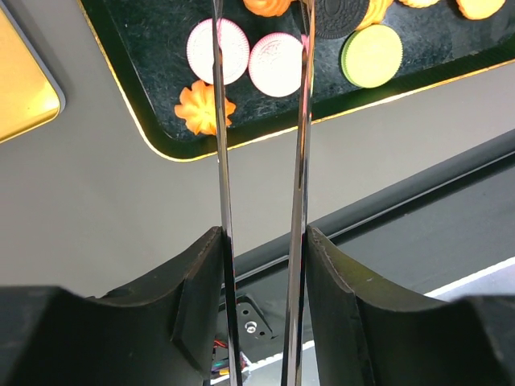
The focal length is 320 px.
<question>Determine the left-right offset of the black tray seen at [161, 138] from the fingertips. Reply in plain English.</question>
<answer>Measured sideways from the fingers, the position of the black tray seen at [161, 138] is 8.2 centimetres left.</answer>
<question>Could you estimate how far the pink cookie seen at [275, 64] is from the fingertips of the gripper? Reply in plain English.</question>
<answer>The separation between the fingertips and the pink cookie seen at [275, 64] measures 14.1 centimetres.</answer>
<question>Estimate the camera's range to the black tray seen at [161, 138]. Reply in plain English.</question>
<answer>Measured from the camera, the black tray seen at [161, 138] is 25.0 centimetres away.</answer>
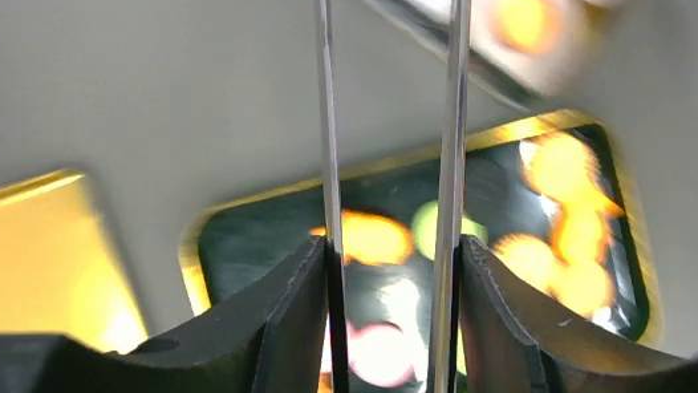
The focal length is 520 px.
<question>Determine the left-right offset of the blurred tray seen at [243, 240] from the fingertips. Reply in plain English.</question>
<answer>Measured sideways from the fingers, the position of the blurred tray seen at [243, 240] is 10.8 centimetres left.</answer>
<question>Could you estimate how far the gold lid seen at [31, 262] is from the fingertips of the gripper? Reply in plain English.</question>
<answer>The separation between the fingertips and the gold lid seen at [31, 262] measures 34.3 centimetres.</answer>
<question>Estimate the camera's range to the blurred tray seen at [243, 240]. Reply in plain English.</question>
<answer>Measured from the camera, the blurred tray seen at [243, 240] is 37.8 centimetres away.</answer>
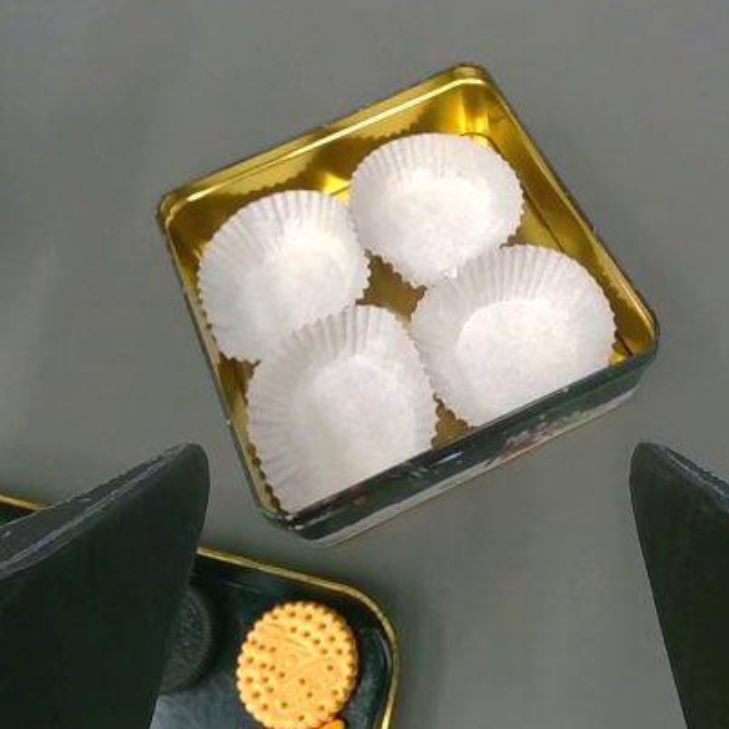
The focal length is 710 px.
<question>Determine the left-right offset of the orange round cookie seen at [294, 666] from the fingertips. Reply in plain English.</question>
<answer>Measured sideways from the fingers, the position of the orange round cookie seen at [294, 666] is 5.2 centimetres left.</answer>
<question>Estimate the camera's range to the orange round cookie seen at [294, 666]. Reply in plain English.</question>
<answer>Measured from the camera, the orange round cookie seen at [294, 666] is 27.9 centimetres away.</answer>
